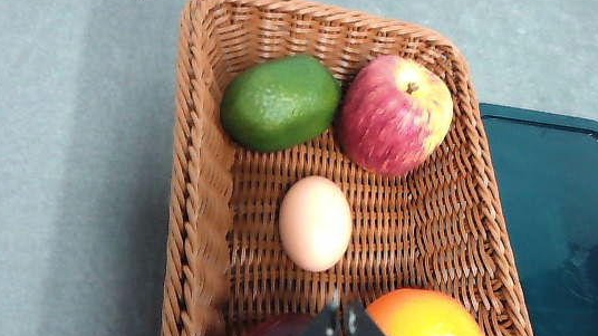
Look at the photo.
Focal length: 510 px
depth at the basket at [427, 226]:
34.9 cm
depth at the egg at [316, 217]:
29.3 cm
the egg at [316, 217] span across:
4.2 cm
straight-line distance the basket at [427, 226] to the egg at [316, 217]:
9.3 cm
